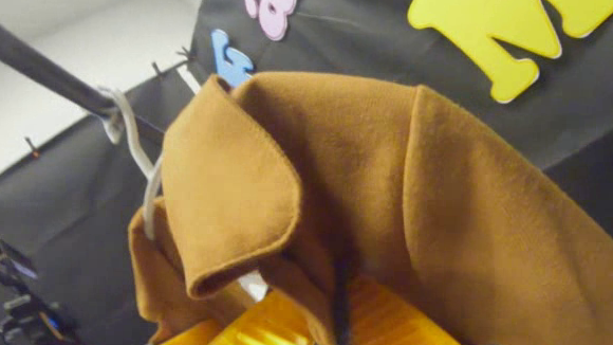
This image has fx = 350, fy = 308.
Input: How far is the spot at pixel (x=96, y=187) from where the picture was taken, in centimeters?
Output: The depth is 116.1 centimeters.
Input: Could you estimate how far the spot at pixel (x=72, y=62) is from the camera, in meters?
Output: About 1.875 meters.
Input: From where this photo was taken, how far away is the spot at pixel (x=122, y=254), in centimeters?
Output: It's about 114.5 centimeters away.
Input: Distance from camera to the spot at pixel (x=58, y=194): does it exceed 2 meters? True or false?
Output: false
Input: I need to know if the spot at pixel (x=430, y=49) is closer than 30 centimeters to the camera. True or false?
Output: false
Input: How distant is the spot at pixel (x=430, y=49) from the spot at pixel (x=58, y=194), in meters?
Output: The distance is about 1.412 meters.
